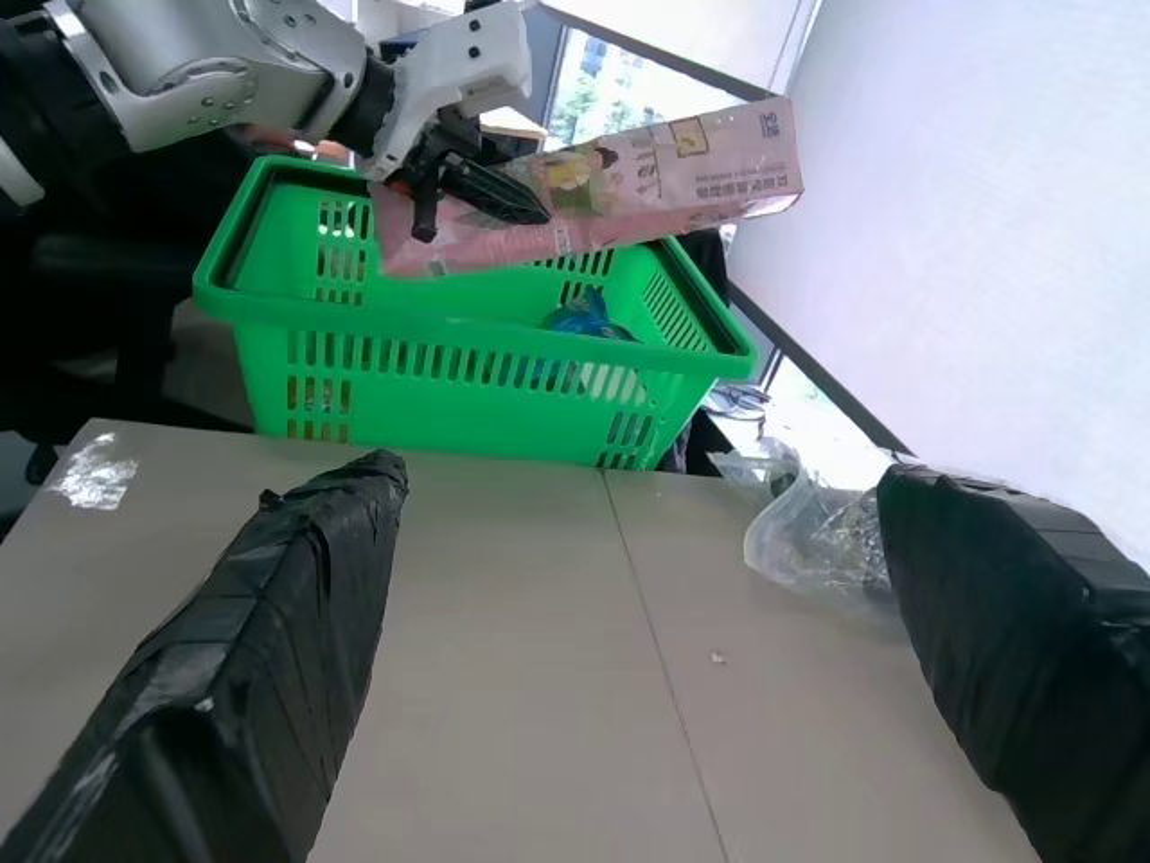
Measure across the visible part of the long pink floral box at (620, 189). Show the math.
Real span ≈ 25.3 cm
Endpoints: (379, 242), (799, 150)
Apparent span = √((799 − 379)² + (242 − 150)²) = 430 px
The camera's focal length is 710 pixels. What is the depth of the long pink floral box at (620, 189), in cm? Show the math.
Distance from the camera = focal length × real span / apparent span = 710 × 25.3 / 430 = 41.8 cm
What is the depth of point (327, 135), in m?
0.36
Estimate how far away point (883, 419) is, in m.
0.93
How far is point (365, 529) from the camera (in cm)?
8.5
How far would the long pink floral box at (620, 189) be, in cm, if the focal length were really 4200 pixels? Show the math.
Distance from the camera = focal length × real span / apparent span = 4200 × 25.3 / 430 = 247.1 cm
